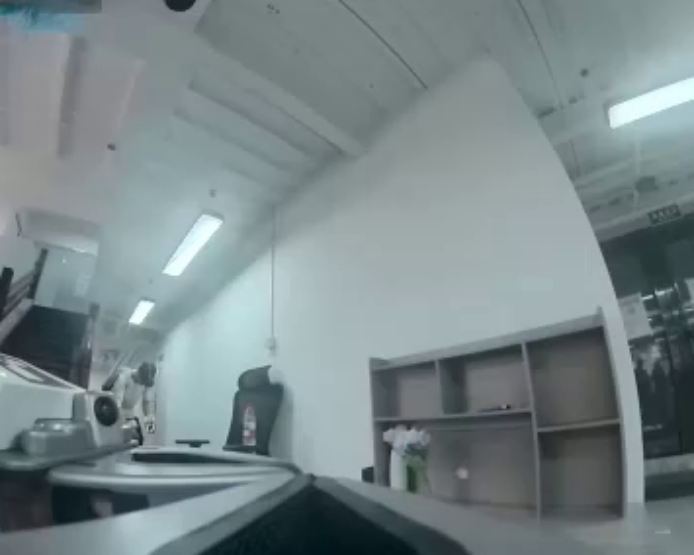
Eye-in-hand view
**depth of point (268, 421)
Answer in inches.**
I'd say 60.6 inches.

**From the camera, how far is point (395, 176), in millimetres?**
About 1638 millimetres from the camera.

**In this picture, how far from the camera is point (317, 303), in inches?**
That's 68.7 inches.

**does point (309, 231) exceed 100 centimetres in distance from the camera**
yes

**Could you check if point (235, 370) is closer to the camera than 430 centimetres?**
yes

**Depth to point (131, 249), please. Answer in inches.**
Around 102.2 inches.

